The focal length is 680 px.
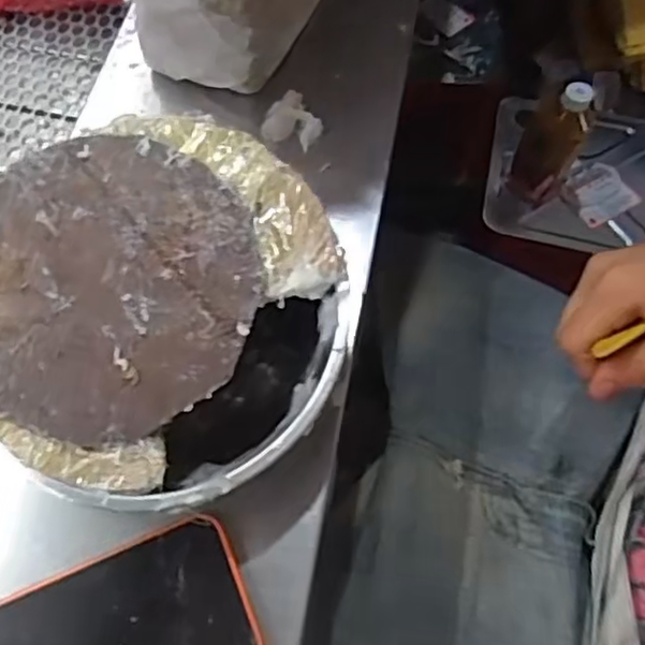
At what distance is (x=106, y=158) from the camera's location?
41.0cm

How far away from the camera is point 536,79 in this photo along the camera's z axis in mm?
1271

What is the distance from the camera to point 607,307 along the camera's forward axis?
0.411 metres

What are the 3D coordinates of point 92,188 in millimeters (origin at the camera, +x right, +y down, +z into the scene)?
(-143, -84, 403)

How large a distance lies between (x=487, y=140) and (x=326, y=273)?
3.020ft

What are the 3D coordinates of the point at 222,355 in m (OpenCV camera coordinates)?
(-0.055, 0.015, 0.376)

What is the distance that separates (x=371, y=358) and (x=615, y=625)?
23.3 cm

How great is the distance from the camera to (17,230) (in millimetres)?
389

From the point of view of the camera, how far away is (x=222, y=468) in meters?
0.364

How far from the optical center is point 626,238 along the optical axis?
0.953 m

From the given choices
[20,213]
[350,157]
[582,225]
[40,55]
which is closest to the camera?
[20,213]

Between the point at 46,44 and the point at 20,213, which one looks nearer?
the point at 20,213

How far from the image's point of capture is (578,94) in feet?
2.626

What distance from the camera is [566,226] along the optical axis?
37.24 inches

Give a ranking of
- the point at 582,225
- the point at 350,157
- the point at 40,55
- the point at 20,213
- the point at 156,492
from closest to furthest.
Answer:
the point at 156,492 → the point at 20,213 → the point at 350,157 → the point at 40,55 → the point at 582,225

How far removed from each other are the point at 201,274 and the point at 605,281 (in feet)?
0.748

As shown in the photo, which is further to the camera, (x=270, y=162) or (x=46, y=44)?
(x=46, y=44)

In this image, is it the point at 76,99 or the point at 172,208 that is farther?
the point at 76,99

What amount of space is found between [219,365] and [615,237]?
73.2 cm

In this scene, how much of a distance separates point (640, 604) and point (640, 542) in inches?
1.29

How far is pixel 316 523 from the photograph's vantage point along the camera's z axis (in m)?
0.407

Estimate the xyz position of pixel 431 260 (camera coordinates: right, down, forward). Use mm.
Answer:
(97, -63, 650)
